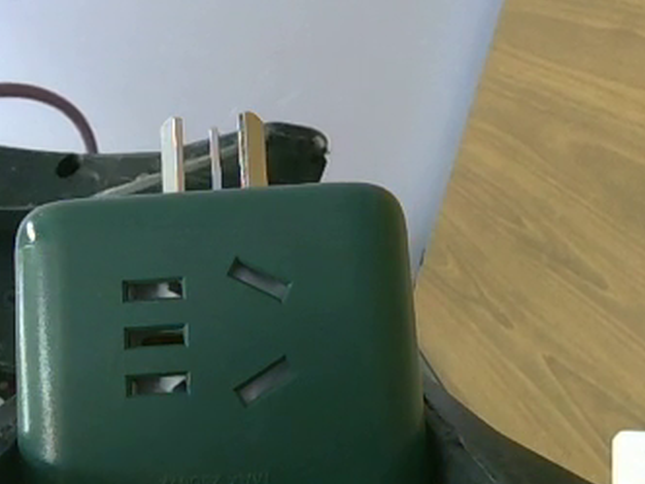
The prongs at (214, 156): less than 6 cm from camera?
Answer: no
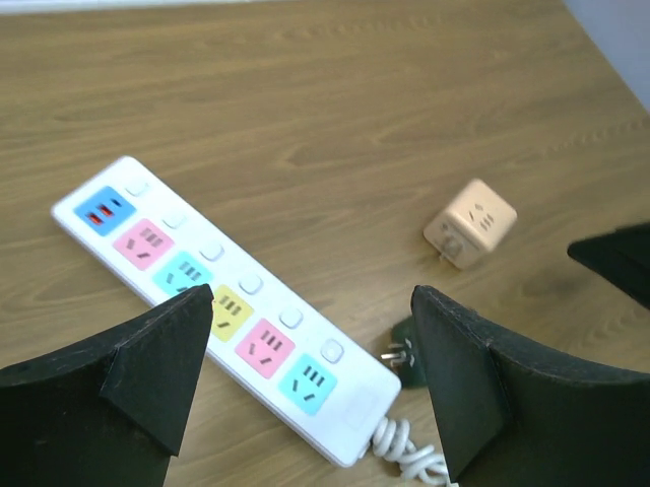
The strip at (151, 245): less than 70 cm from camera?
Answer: yes
